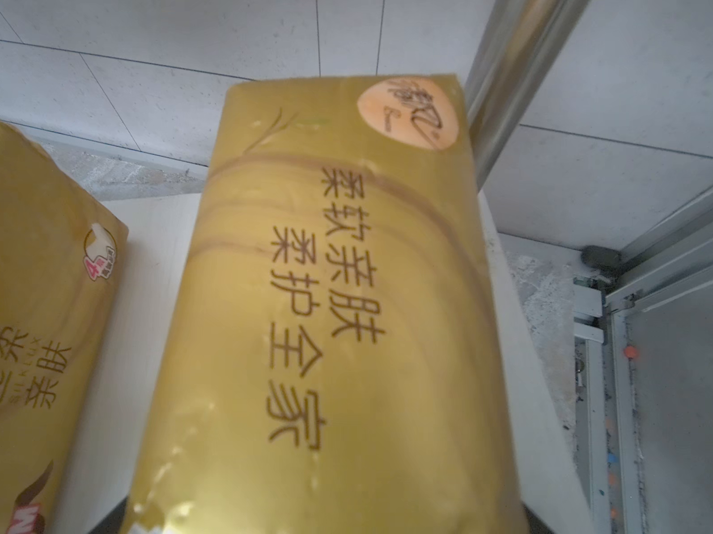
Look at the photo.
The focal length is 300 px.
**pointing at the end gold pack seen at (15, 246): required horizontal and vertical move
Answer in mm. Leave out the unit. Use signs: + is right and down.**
[-110, -50]

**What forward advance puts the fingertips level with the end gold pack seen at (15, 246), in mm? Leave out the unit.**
37

